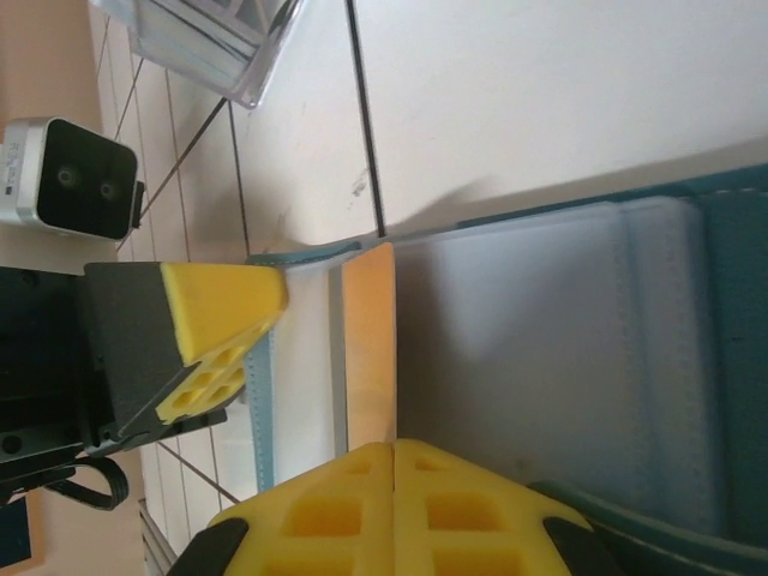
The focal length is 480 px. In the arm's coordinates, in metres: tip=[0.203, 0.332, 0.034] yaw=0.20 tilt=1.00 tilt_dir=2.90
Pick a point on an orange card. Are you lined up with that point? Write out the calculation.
Orange card: at (370, 348)
Spot straight below the gripper: (468, 442)
Gap right in the picture: about -0.020 m
Gap up in the picture: about 0.019 m
Picture right, in the arm's axes = (cos(yaw), sin(yaw)) = (cos(0.20), sin(0.20)) = (0.980, 0.199)
Picture up, in the arm's axes = (-sin(yaw), cos(yaw)) = (-0.199, 0.980)
Move = gap right * picture right + gap up * picture up = -0.020 * (0.980, 0.199) + 0.019 * (-0.199, 0.980) = (-0.023, 0.015) m
Target = tip + move = (0.203, 0.332) + (-0.023, 0.015) = (0.180, 0.347) m
Length of the move = sqrt((-0.023)^2 + 0.015^2) = 0.027 m
Lined up (within 0.02 m)? 0.027 >= 0.02, so no
